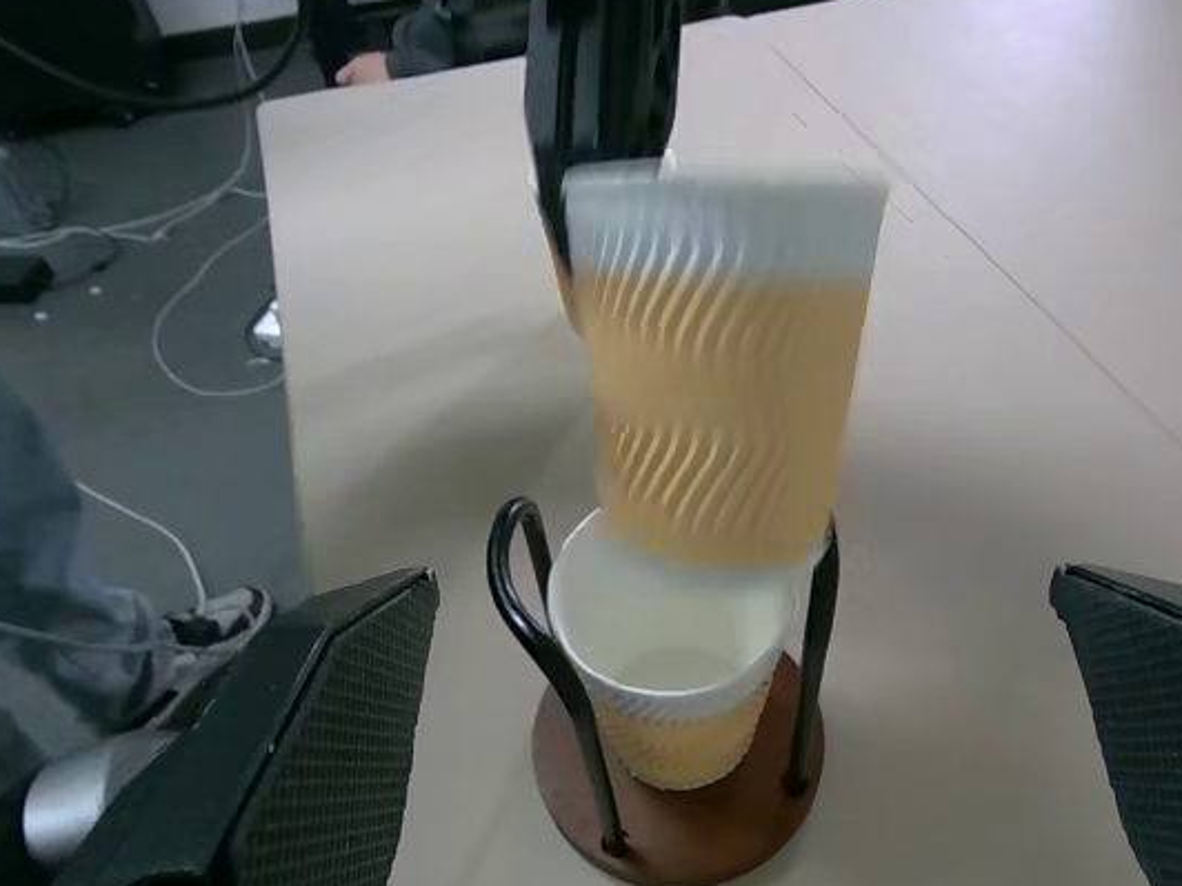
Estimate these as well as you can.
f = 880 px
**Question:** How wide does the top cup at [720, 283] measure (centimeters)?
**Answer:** ~5.4 cm

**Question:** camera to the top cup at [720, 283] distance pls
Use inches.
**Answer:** ~6.3 in

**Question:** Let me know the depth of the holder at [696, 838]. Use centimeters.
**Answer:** ~28.8 cm

